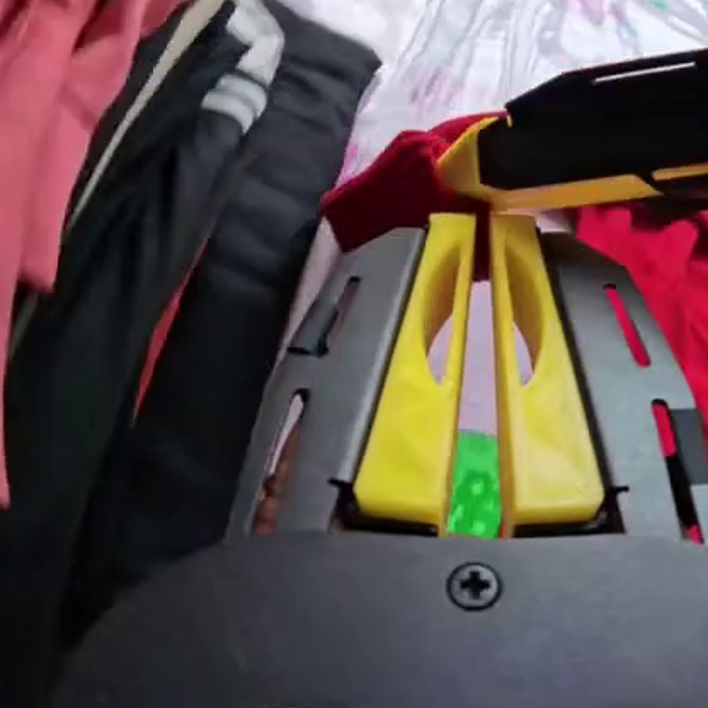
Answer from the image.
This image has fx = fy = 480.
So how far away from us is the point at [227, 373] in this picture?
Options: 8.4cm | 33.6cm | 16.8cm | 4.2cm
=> 33.6cm
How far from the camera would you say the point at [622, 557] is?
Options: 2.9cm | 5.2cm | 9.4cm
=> 5.2cm
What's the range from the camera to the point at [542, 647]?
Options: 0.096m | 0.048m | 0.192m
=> 0.048m
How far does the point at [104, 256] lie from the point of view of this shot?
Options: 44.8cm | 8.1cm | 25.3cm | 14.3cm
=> 25.3cm
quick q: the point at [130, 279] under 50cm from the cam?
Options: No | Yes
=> Yes
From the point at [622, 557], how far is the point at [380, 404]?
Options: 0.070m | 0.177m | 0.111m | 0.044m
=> 0.044m
